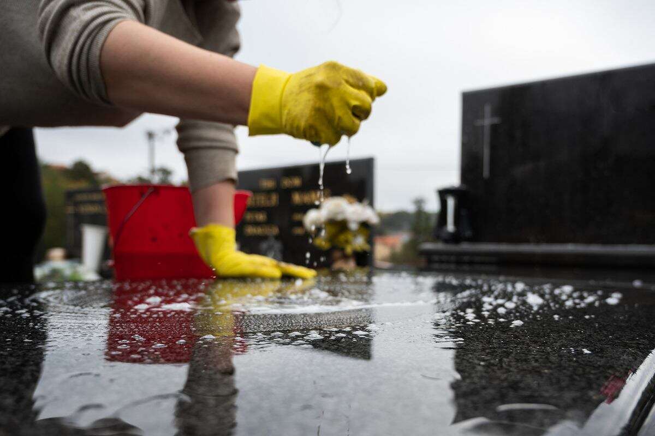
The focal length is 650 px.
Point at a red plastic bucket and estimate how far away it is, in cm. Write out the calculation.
Position in the image: (157, 231)
Edges: (108, 225), (237, 222)
Apparent size = √((237 − 108)² + (225 − 222)²) = 129 px
Physical size ≈ 27.0 cm
Distance from the camera = focal length × physical size ÷ apparent size = 650 × 27.0 ÷ 129 = 136.0 cm
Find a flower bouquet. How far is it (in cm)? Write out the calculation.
Position in the image: (341, 228)
Edges: (325, 200), (354, 266)
Apparent size = √((354 − 325)² + (266 − 200)²) = 72 px
Physical size ≈ 24.7 cm
Distance from the camera = focal length × physical size ÷ apparent size = 650 × 24.7 ÷ 72 = 223.0 cm
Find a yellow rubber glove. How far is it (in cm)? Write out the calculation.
Position in the image: (311, 102)
Edges: (250, 107), (385, 91)
Apparent size = √((385 − 250)² + (107 − 91)²) = 136 px
Physical size ≈ 15.5 cm
Distance from the camera = focal length × physical size ÷ apparent size = 650 × 15.5 ÷ 136 = 74.1 cm
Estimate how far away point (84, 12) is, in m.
0.747
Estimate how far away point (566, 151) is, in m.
2.585
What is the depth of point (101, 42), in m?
0.738
